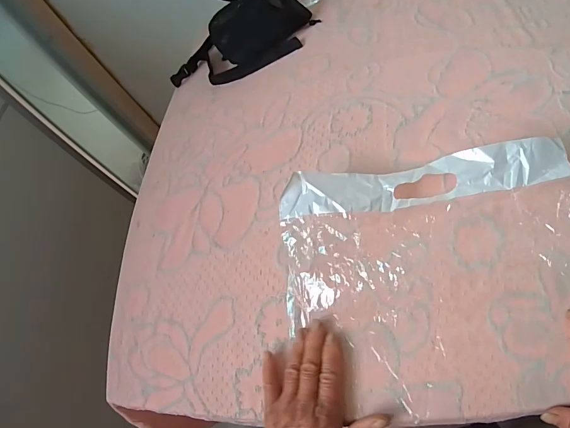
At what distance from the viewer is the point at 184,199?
53.2 cm

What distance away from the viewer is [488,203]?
0.355 meters

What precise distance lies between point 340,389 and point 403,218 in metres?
0.178

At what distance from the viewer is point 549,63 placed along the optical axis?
1.361 ft

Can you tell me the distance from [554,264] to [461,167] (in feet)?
0.441

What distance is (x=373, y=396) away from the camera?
318 mm

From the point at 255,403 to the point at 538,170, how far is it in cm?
36.9

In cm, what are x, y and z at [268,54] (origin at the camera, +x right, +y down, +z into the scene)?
(-3.9, -26.9, 61.8)

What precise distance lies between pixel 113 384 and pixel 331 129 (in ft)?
1.426

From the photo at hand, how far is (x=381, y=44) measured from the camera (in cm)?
53.9

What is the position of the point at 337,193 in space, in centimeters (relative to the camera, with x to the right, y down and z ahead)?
(5.3, -2.1, 38.9)

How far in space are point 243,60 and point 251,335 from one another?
0.457 meters

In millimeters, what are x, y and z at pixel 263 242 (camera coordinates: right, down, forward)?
(-25, 32, 445)

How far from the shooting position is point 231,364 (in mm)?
390

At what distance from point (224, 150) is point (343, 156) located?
0.180m

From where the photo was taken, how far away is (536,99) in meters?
0.395

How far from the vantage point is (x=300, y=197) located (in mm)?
398

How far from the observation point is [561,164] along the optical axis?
1.017ft
